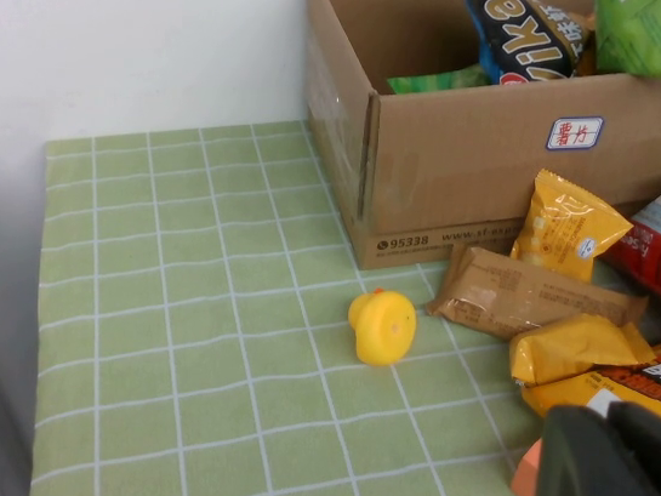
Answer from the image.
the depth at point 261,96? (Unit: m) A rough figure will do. 0.68
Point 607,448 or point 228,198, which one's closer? point 607,448
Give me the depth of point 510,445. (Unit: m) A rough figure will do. 0.45
